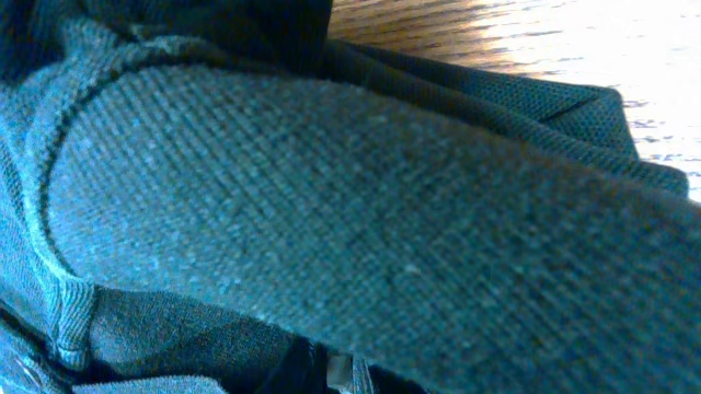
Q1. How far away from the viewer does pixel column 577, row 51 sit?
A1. It's about 7.0 cm away.

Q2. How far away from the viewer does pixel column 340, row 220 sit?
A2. It's about 5.3 cm away.

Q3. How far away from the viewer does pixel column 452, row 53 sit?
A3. It's about 8.2 cm away.

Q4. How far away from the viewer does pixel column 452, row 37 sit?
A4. It's about 8.1 cm away.

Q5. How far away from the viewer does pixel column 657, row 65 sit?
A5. It's about 6.4 cm away.

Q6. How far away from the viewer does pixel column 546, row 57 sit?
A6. It's about 7.3 cm away.

